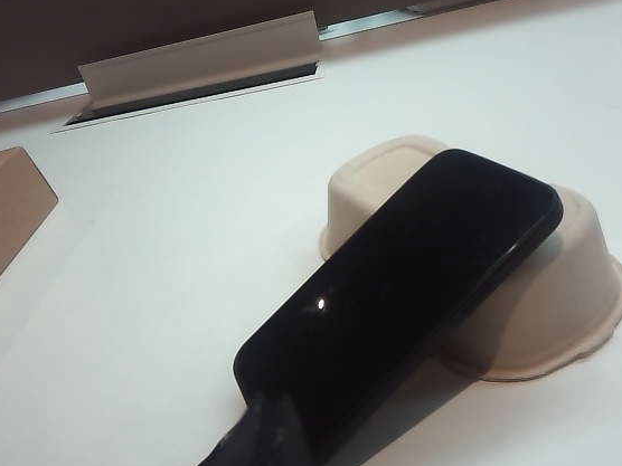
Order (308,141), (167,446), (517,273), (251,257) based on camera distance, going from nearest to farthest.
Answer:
(517,273) → (167,446) → (251,257) → (308,141)

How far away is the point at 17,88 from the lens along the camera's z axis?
0.842 metres

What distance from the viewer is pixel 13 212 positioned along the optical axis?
46.2 cm

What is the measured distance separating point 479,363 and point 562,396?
0.036 meters

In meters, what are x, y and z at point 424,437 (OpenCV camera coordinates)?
(0.049, 0.088, 0.221)

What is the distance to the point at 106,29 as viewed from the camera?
29.77 inches

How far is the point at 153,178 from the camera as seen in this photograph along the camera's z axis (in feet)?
1.678

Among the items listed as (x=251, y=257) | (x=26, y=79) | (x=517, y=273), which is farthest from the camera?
(x=26, y=79)

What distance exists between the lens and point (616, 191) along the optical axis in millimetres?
314

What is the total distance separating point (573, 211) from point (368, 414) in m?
0.131

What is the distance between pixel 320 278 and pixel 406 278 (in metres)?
0.047

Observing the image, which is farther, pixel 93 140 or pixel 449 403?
pixel 93 140

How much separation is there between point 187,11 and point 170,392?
1.992 feet

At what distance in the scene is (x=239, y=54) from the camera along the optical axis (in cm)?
71.9

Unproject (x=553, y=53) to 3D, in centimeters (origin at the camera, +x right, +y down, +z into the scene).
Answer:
(24.1, -17.9, 49.9)

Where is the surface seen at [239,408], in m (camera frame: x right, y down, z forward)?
(-0.036, 0.088, 0.260)

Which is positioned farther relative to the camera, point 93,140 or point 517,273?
point 93,140

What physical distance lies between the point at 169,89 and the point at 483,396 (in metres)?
0.668

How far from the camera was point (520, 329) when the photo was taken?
224mm

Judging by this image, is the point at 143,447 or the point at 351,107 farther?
the point at 351,107

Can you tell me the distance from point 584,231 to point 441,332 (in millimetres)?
84

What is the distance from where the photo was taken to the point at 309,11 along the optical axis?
2.207 ft

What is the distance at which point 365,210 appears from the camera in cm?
28.6
